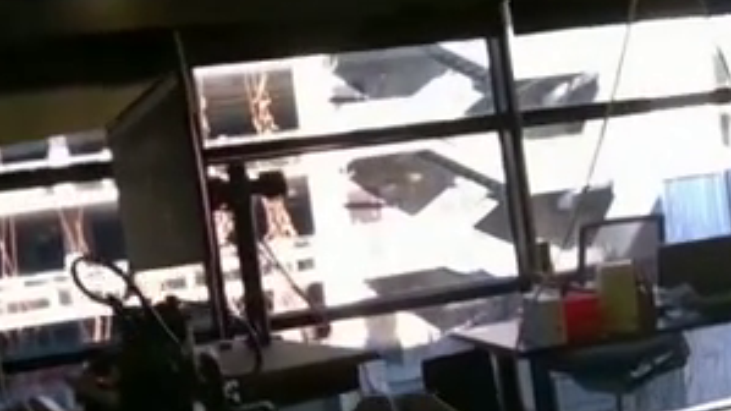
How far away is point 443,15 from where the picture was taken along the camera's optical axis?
4.090 m

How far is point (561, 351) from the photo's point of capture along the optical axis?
96.64 inches

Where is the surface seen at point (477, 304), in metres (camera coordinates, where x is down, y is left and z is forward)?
(0.517, -0.576, 4.090)

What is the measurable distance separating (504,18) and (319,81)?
99.8cm

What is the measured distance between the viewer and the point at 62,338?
3567 millimetres

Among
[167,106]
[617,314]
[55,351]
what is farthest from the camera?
[55,351]

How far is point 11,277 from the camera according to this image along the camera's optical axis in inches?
139.86

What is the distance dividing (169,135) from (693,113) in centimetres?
367.3

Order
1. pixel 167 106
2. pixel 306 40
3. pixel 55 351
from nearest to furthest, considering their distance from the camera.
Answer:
pixel 167 106 < pixel 55 351 < pixel 306 40

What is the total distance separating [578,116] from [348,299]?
60.77 inches

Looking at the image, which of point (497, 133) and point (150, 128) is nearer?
point (150, 128)

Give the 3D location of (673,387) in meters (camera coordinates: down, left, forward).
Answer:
(0.969, -1.628, 4.177)

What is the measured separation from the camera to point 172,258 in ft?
4.743

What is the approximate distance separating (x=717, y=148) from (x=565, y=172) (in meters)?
0.892

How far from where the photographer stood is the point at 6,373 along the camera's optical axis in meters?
3.508

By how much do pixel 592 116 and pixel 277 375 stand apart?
11.056 feet

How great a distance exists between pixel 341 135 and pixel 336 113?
4.42 inches

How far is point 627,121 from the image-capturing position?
14.150 ft

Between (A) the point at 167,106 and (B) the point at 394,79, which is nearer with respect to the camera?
(A) the point at 167,106

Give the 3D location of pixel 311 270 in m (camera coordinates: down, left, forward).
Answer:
(0.330, 0.273, 3.958)

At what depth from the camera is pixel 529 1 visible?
4164 millimetres

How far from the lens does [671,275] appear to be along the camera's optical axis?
2.889 meters

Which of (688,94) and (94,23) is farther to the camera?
(688,94)
